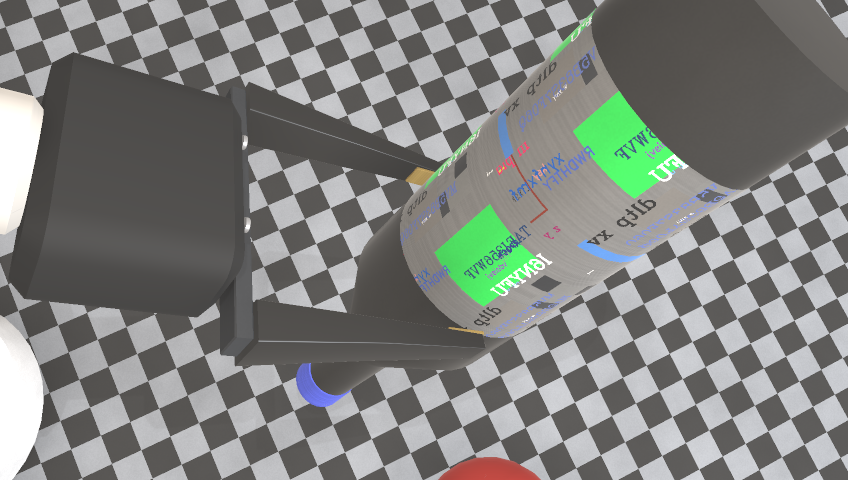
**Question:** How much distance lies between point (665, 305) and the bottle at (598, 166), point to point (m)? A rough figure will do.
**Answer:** A string stretched from point (665, 305) to the bottle at (598, 166) would measure 0.27 meters.

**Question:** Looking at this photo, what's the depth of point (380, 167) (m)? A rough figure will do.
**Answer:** Seen from the camera, point (380, 167) lies at a depth of 0.29 meters.

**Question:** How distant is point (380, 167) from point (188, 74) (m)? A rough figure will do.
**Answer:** The real-world distance between point (188, 74) and point (380, 167) is approximately 0.22 meters.

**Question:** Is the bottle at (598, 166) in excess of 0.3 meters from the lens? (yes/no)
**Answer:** no

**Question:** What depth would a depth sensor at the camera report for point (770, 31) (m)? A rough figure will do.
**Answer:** Point (770, 31) sits 0.16 meters from the camera.

